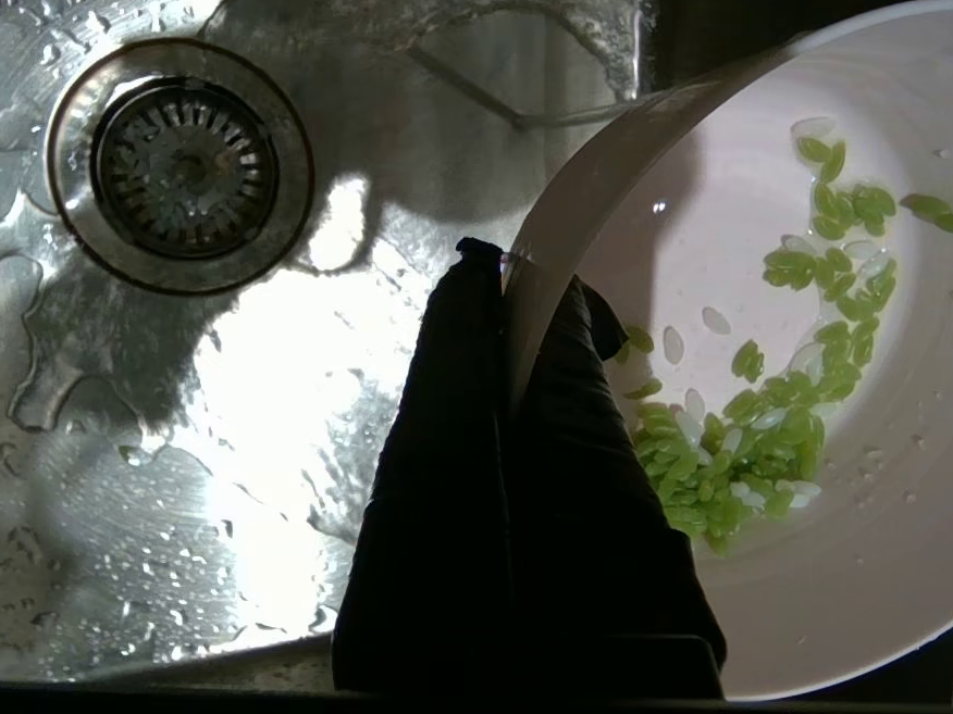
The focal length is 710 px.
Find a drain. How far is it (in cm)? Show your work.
Position in the image: (180, 163)
Edge pixels: (48, 166), (310, 166)
Apparent span = 310 - 48 = 262 px
Physical span ≈ 11.3 cm
Depth = focal length × physical span / apparent span = 710 × 11.3 / 262 = 30.6 cm
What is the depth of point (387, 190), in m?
0.349
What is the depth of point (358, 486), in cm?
39.1
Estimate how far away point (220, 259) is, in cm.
33.6
